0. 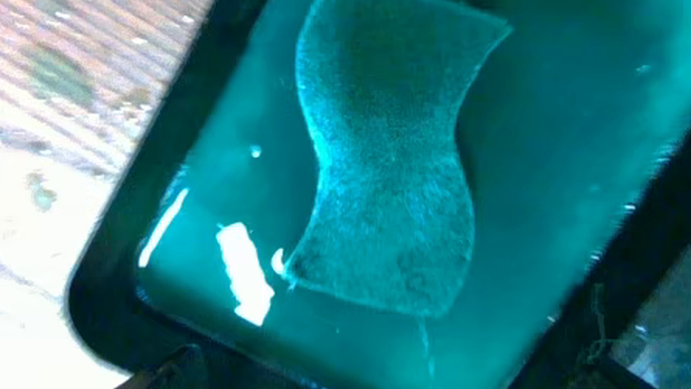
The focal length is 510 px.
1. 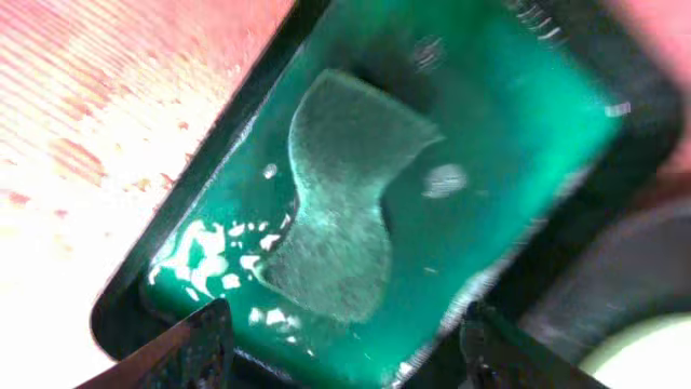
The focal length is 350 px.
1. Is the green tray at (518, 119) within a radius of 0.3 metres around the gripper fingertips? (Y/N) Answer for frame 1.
Y
